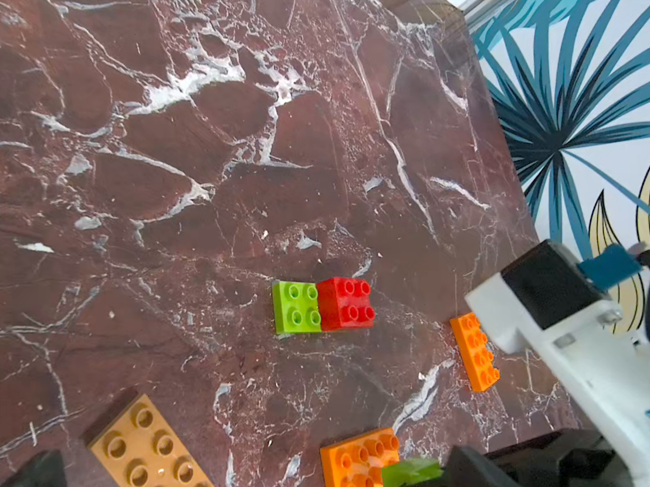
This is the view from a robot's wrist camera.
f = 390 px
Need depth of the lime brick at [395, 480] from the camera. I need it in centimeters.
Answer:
About 23.3 cm from the camera.
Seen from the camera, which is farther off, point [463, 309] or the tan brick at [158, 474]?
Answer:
Point [463, 309], it's more distant.
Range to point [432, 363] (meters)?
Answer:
I'd estimate 0.369 m.
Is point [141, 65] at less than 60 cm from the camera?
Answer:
Yes
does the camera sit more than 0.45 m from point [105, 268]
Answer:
No
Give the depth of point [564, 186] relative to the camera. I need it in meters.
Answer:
Roughly 0.676 m.
